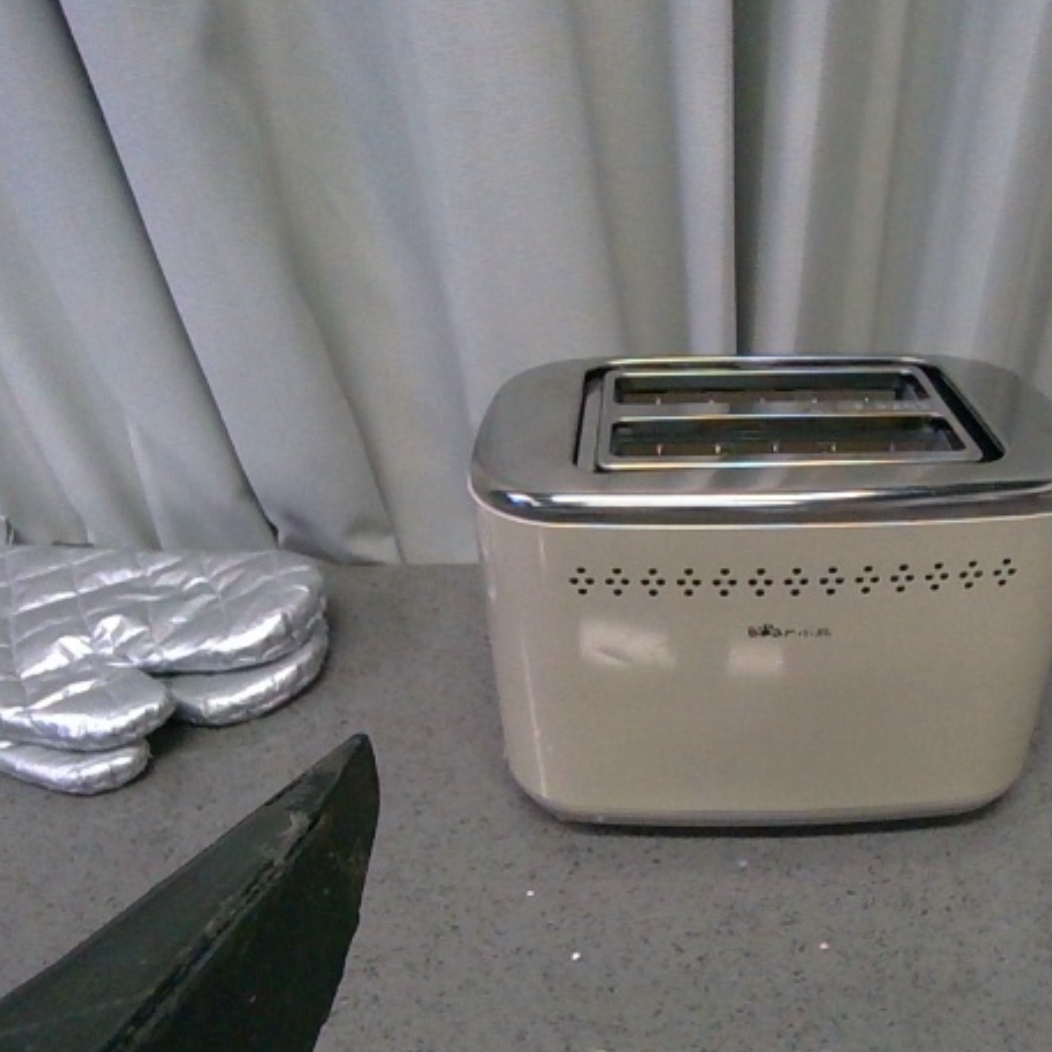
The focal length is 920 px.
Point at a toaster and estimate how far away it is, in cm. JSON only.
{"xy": [781, 576], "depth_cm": 34.4}
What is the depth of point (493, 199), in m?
0.51
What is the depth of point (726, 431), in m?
0.38
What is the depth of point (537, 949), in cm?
37.7
